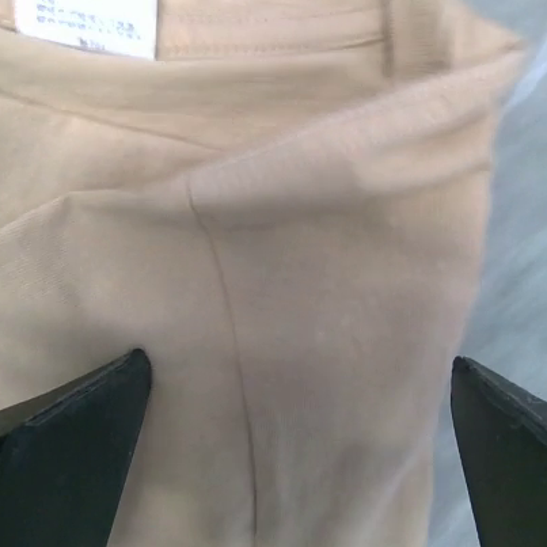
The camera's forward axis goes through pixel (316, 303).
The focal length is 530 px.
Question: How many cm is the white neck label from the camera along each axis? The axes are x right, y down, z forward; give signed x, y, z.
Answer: (-5.8, -7.3, 13.1)

